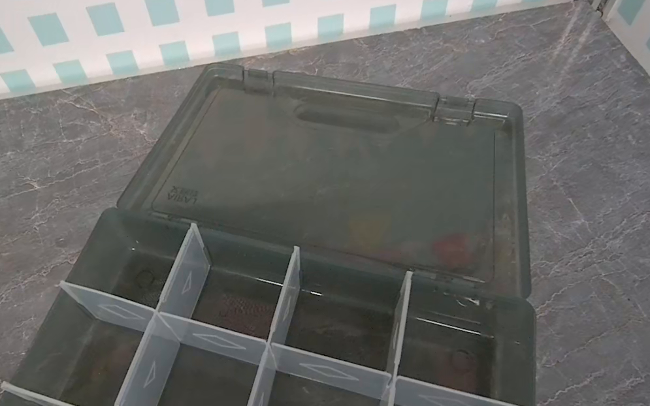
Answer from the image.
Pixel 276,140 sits 41.7 cm from the camera.
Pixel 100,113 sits 44.2 cm from the camera.
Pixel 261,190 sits 38.3 cm from the camera.
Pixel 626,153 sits 41.5 cm from the camera.
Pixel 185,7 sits 48.8 cm from the camera.
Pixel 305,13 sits 52.4 cm from the camera.
